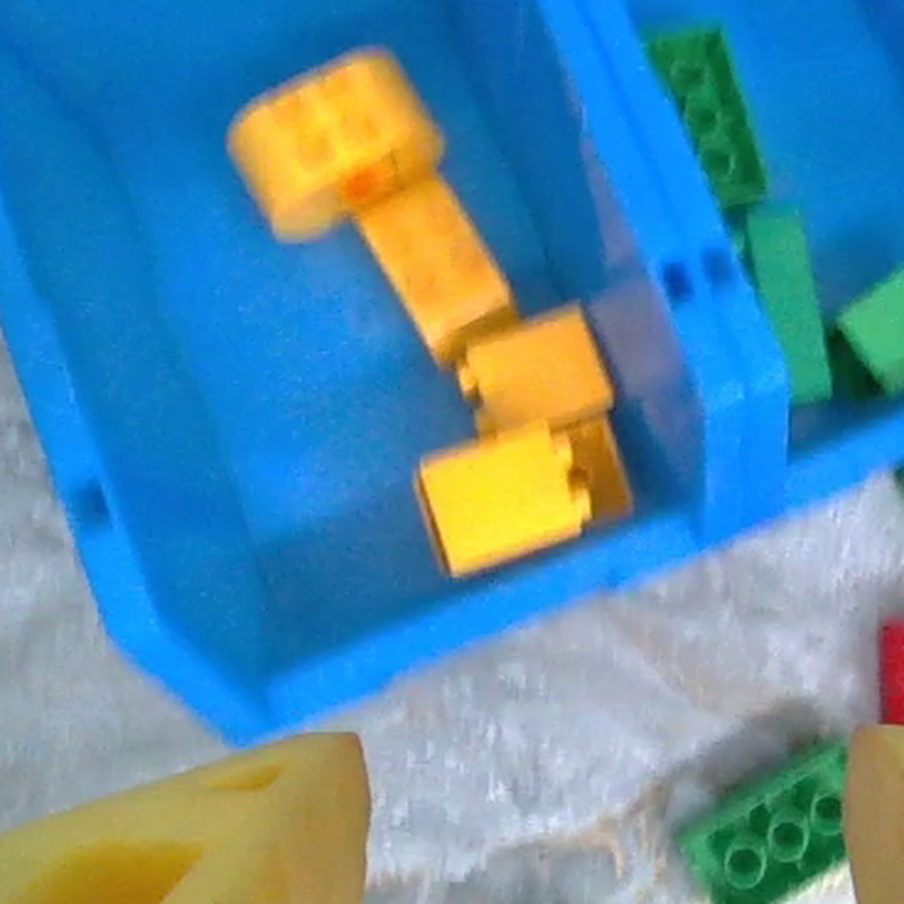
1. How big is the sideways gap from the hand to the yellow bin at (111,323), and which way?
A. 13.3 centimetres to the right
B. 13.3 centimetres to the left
B.
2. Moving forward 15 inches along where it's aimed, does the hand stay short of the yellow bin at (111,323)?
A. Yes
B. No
B.
